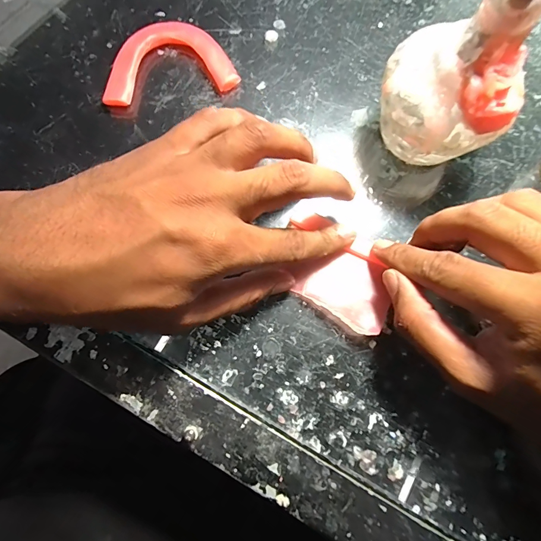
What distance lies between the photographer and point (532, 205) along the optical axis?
150 millimetres

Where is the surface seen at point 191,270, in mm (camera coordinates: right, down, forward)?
(-34, 0, 143)

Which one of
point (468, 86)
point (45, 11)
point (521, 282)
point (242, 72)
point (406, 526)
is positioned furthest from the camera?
point (45, 11)

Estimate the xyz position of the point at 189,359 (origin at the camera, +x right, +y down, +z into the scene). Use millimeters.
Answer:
(-47, 52, 195)

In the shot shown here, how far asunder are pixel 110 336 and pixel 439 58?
233 millimetres

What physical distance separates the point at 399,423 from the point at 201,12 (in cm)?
31.1

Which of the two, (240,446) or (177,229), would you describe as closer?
(177,229)

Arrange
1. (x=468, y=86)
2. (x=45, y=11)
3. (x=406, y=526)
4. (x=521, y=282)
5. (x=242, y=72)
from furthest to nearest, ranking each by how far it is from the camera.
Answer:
(x=45, y=11) → (x=242, y=72) → (x=406, y=526) → (x=468, y=86) → (x=521, y=282)

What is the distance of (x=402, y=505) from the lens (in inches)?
7.33

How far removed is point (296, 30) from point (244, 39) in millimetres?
40

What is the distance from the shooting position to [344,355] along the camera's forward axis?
199 mm

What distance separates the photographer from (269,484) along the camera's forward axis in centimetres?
18.4

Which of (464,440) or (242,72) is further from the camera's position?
(242,72)

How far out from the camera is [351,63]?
9.62 inches

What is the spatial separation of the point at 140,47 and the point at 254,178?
16.1cm

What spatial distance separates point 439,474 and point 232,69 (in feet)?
0.92

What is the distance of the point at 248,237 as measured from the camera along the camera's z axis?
0.16 m

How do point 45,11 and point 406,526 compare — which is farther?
point 45,11

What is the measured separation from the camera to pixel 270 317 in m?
0.20

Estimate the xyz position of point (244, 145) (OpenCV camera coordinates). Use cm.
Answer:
(-1.2, -5.8, 15.5)

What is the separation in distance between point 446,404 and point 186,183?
0.19 meters

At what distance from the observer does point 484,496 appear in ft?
0.61

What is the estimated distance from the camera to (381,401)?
0.634 feet
